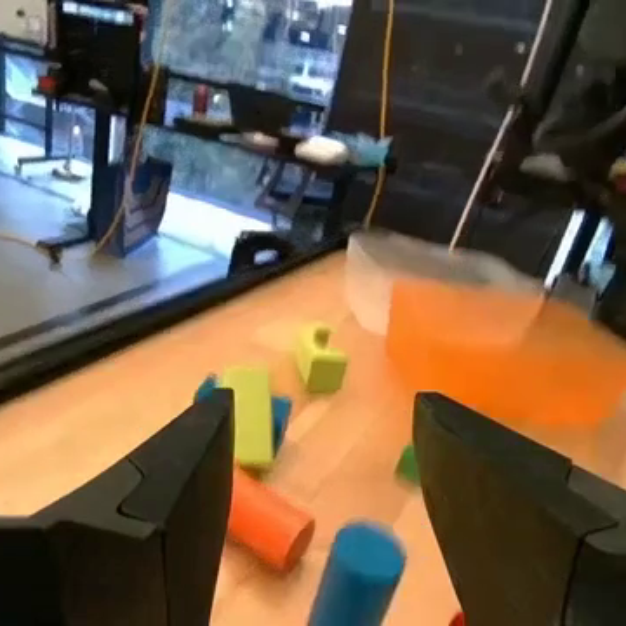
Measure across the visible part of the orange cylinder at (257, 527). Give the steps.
Actual size ≈ 3.1 cm
Opposite edges: (245, 546), (279, 494)
Size in pixels = √((279 − 245)² + (546 − 494)²) = 62 px
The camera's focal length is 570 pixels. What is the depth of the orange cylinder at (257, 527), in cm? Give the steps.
Distance from the camera = focal length × actual size / size in pixels = 570 × 3.1 / 62 = 28.5 cm
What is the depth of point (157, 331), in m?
0.48
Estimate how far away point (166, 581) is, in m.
0.06
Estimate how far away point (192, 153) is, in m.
3.62
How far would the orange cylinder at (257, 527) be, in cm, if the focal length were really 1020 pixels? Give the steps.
Distance from the camera = focal length × actual size / size in pixels = 1020 × 3.1 / 62 = 51.0 cm
